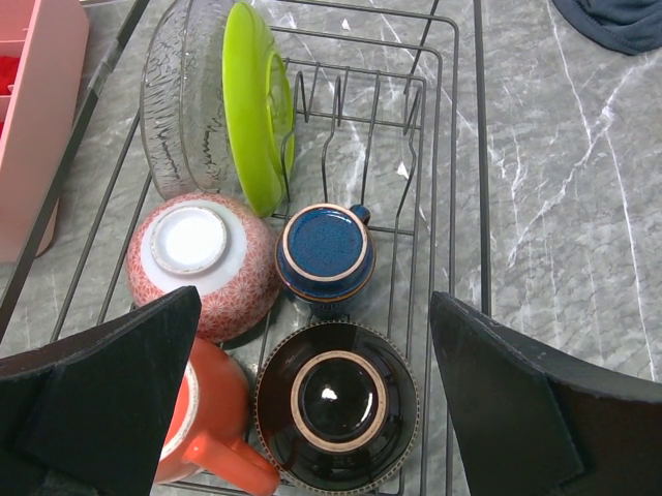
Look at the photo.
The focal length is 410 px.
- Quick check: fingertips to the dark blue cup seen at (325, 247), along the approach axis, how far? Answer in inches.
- 2.8 in
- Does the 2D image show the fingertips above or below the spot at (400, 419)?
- above
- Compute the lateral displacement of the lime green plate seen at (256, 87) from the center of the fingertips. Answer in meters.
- left by 0.041 m
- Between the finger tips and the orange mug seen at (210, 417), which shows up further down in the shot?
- the orange mug seen at (210, 417)
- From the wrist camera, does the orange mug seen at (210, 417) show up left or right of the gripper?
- left
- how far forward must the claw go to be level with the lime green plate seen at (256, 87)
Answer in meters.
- 0.153 m
